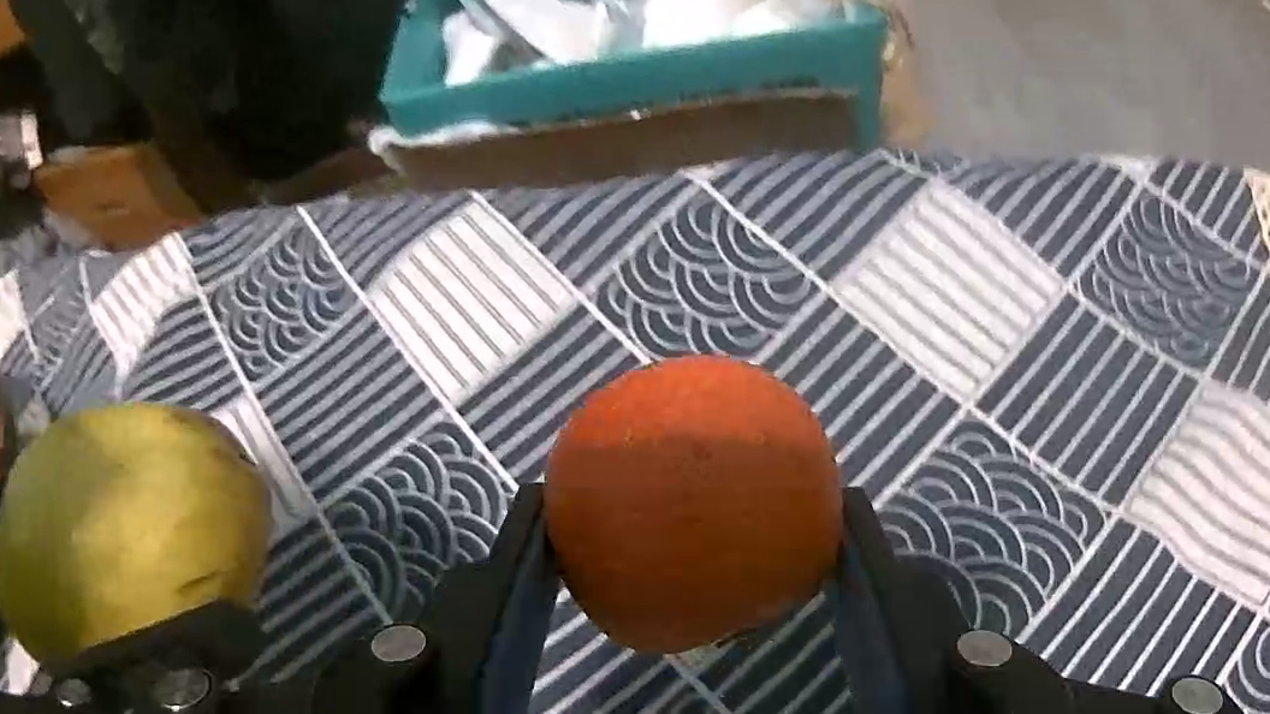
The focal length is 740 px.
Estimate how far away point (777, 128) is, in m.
0.51
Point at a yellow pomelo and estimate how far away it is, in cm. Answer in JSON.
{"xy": [135, 517], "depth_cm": 11.3}
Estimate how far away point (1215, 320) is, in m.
0.26
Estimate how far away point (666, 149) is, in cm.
50.9
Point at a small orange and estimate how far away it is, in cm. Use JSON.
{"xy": [690, 479], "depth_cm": 9.1}
